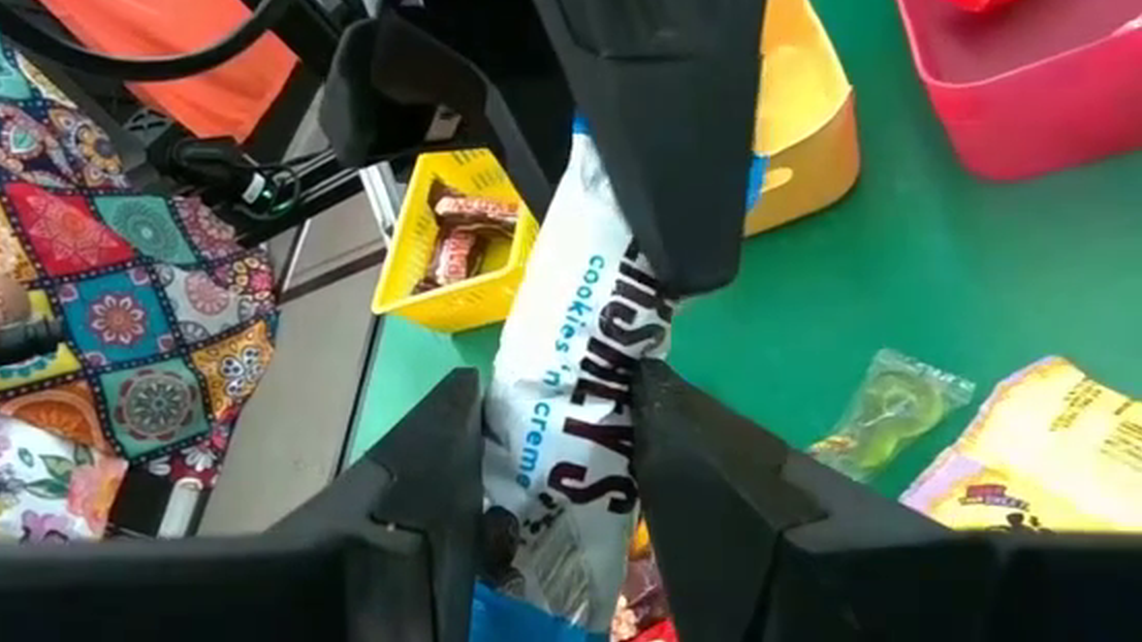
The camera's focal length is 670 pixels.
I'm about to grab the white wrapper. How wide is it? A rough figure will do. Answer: 2 cm
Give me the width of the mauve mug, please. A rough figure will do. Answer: No mauve mug visible
